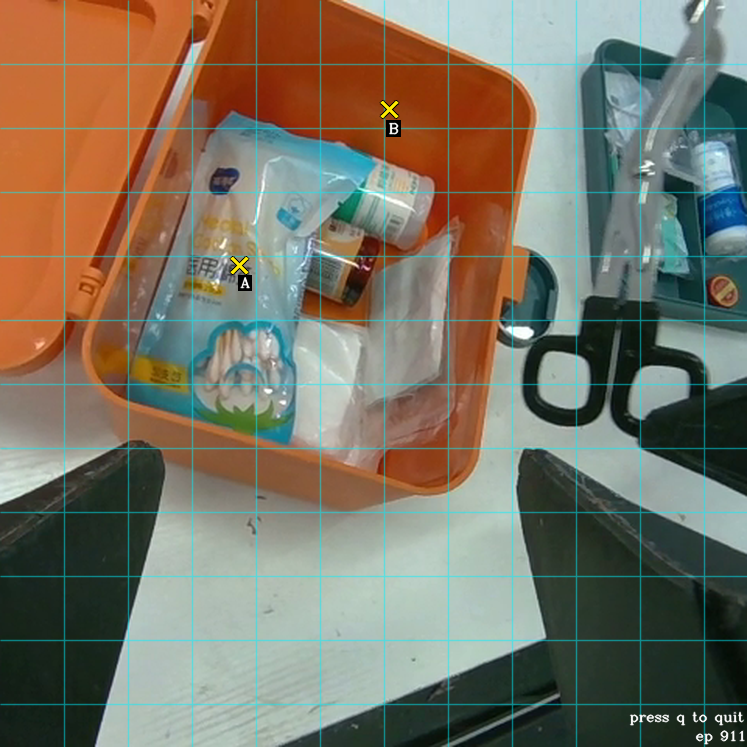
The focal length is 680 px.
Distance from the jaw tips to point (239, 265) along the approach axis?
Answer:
roughly 17.8 cm
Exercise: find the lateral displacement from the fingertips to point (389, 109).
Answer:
right: 1.9 cm
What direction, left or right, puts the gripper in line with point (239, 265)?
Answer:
left
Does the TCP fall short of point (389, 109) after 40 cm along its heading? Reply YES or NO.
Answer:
NO
